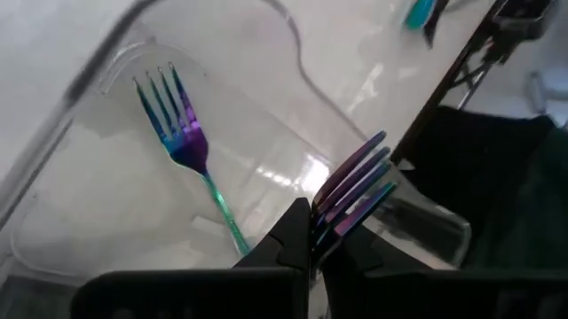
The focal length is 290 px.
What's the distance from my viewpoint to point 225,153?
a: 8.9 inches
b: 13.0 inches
a: 8.9 inches

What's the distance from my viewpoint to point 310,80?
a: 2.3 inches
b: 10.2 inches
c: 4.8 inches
b: 10.2 inches

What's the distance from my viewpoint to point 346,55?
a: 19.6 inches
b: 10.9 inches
b: 10.9 inches

